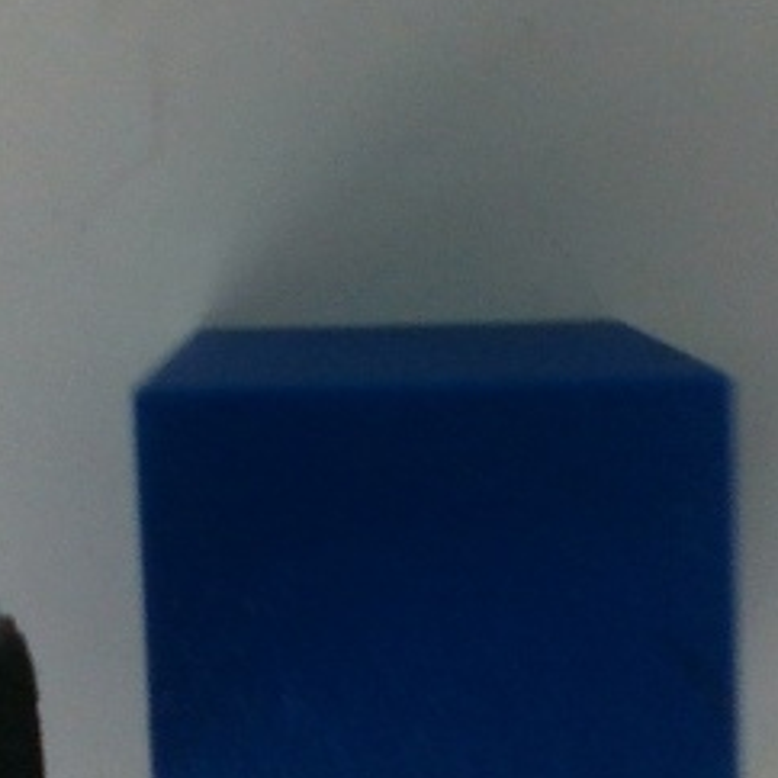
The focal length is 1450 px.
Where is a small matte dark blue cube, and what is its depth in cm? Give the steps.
Position in the image: (438, 622)
Edge pixels: (145, 630), (733, 622)
Apparent size = sqrt((733 - 145)^2 + (630 - 622)^2) = 588 px
Actual size: about 4.7 cm
Depth = focal length * actual size / apparent size = 1450 * 4.7 / 588 = 11.6 cm
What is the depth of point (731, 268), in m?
0.16
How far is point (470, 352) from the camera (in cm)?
14.1
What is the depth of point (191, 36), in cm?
16.2
